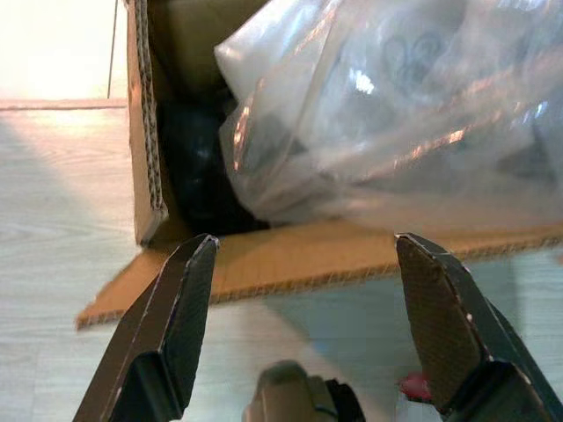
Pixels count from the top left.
Question: Report the depth value at the spot at (36, 374).
A: 453 millimeters
B: 247 millimeters
C: 135 millimeters
D: 74 millimeters
Answer: A

Question: How far are the spot at (145, 345) and the spot at (61, 350) from each other?
A: 498 millimeters
B: 791 millimeters
Answer: A

Question: Where along the depth axis is the spot at (61, 350), counting from the camera?
A: 885 millimeters
B: 459 millimeters
Answer: B

